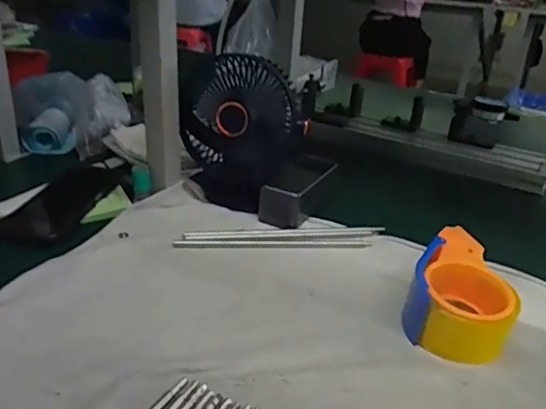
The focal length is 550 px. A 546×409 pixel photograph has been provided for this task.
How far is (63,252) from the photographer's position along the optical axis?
0.591 metres

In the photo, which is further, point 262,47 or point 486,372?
point 262,47

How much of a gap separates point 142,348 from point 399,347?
0.226 meters

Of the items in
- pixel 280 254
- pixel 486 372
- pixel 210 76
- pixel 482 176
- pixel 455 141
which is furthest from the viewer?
pixel 455 141

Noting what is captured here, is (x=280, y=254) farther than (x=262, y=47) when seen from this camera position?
No

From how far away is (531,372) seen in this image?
474 mm

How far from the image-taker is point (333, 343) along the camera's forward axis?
49.2cm

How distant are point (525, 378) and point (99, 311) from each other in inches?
14.90

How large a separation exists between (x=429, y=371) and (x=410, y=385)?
0.96 inches

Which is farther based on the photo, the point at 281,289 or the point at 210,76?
the point at 210,76

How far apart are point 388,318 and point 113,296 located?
0.863 ft

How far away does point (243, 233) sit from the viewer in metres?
0.658

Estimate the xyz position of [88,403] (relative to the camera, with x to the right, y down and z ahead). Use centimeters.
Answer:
(-14.2, 15.3, 42.2)

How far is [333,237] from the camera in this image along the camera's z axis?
66.3 cm

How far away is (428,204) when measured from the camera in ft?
2.812

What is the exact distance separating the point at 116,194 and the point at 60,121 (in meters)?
0.312

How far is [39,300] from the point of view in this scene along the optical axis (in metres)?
0.512

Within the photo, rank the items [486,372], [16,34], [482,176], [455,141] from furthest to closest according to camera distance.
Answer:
[16,34] → [455,141] → [482,176] → [486,372]

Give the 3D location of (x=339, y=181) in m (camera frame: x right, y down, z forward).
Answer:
(0.097, -0.033, 0.800)

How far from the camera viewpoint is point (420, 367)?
0.474m

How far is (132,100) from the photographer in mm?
1116

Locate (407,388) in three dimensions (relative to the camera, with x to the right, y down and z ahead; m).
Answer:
(0.111, 0.151, 0.455)

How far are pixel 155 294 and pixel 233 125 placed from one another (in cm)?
23.3
